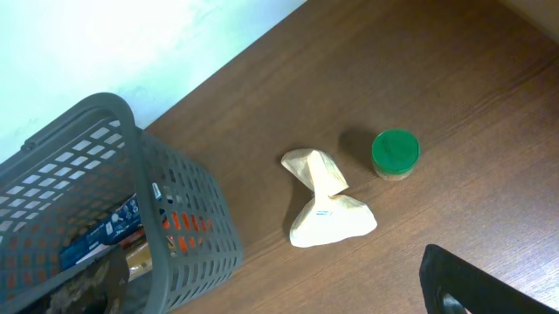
Check: the green-lidded jar lies to the left of the end effector? (Y/N)
=> N
How far forward until the jaws are level with the green-lidded jar?
=> 12.2 in
